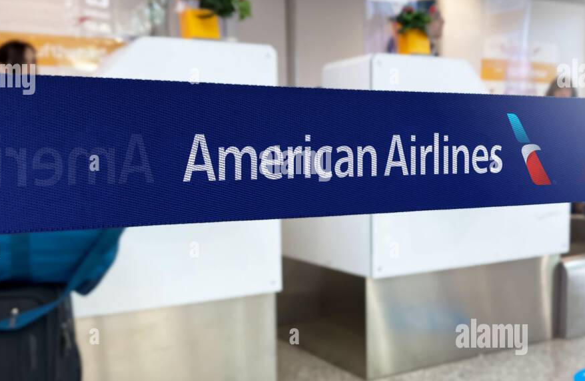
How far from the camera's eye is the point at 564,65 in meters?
6.92

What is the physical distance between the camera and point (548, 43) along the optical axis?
669 cm

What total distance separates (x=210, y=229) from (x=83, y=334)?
577 millimetres

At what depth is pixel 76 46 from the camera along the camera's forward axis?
4.25 m

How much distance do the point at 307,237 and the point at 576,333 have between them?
61.8 inches

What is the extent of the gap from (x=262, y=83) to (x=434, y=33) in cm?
100

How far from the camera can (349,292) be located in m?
2.84

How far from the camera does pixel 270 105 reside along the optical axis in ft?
2.15

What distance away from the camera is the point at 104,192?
1.92 feet

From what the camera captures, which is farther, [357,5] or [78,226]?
[357,5]

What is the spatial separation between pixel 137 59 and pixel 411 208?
1609 mm

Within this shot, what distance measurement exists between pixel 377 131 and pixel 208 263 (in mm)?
1698

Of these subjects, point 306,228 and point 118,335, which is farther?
point 306,228

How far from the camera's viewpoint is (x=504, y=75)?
5971 millimetres

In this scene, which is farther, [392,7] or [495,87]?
[495,87]

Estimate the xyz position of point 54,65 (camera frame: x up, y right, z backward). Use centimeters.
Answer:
(85, -162, -417)

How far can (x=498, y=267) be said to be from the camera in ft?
10.1

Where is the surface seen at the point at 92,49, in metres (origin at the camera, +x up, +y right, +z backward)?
(1.00, -1.41, -4.32)

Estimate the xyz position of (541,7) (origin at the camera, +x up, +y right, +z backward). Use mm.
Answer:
(1975, 2692, -6607)

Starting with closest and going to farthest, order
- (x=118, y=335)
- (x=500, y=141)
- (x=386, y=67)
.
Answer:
(x=500, y=141) → (x=118, y=335) → (x=386, y=67)

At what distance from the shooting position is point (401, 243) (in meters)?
2.70

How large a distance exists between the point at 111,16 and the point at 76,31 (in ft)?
0.93

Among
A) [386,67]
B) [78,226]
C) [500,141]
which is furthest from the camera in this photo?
[386,67]
